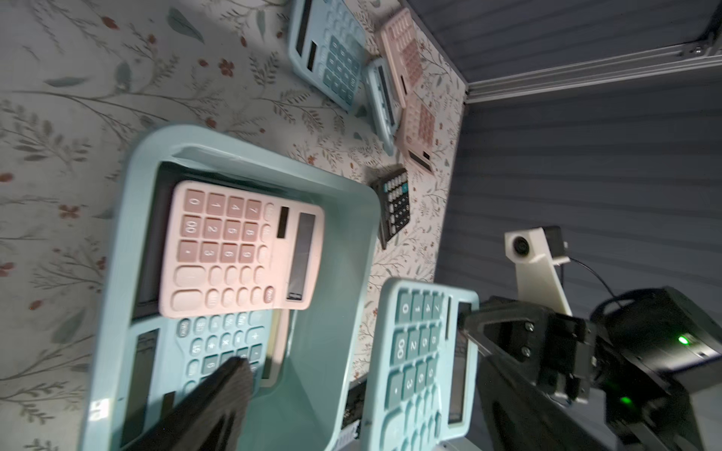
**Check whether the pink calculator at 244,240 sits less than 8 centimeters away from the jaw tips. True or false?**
false

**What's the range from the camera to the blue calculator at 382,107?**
Relative to the camera, the blue calculator at 382,107 sits at a depth of 35.8 centimeters.

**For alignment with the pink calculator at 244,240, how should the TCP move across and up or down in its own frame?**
The in-plane displacement from the gripper axis to the pink calculator at 244,240 amounts to 11.6 centimeters left and 4.0 centimeters down.

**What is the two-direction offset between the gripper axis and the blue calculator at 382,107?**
In the tool frame, pointing the fingers straight at the blue calculator at 382,107 calls for a shift of 3.1 centimeters right and 6.5 centimeters up.

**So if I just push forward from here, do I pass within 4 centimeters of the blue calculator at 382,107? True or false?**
false

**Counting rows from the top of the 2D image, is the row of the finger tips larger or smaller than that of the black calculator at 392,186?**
The row number is larger for the finger tips.

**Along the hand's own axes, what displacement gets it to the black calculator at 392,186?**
The TCP reaches the black calculator at 392,186 after a tool-frame translation of 6.3 centimeters right, 7.3 centimeters down and 41.0 centimeters forward.

